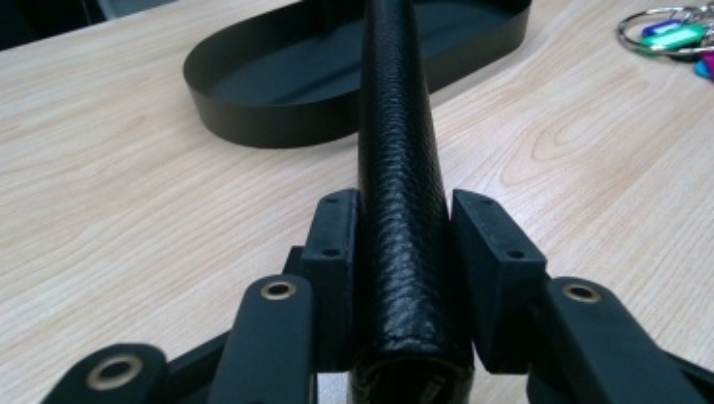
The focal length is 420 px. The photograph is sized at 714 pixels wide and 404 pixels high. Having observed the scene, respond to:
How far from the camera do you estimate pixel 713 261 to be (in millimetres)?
178

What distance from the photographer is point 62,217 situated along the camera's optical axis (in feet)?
0.762

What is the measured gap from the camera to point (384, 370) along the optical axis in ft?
0.242

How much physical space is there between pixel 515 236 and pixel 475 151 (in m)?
0.174

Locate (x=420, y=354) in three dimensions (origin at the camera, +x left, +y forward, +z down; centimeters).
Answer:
(-1.1, 7.2, 2.6)

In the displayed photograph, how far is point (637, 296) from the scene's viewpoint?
170 millimetres

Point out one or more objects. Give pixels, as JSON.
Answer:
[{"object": "black tray", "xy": [273, 105]}]

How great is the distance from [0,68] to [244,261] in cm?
36.4

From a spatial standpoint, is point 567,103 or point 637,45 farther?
point 637,45

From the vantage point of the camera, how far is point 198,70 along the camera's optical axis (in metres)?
0.306

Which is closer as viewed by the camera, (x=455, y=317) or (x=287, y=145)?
(x=455, y=317)

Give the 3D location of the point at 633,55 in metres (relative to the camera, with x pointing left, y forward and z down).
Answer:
(-0.212, 0.316, -0.113)

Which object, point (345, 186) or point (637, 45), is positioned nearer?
point (345, 186)

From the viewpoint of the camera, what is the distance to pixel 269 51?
1.187 ft

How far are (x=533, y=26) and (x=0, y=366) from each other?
0.421 m

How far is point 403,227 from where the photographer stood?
93 mm

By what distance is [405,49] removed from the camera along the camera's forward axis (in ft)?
0.598

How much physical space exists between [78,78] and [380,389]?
39.9 centimetres
